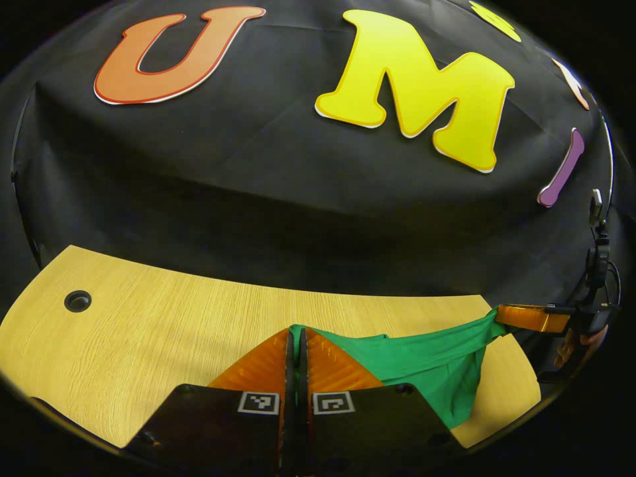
Pixel 464,264 is how far from the camera?
37.1 centimeters
The wooden counter at 160,331 is how far from the camera?
18.6 centimeters
Pixel 202,377 is how far from the camera?
15.7 centimeters
Pixel 447,177 is how far from the camera?
28.2 centimeters
Pixel 238,147 is how far from the camera?
23.5 centimeters
Pixel 223,201 is how far from the camera?
27.0 centimeters
Is pixel 211,197 or is pixel 277,246 the farther one from the camera?
Pixel 277,246
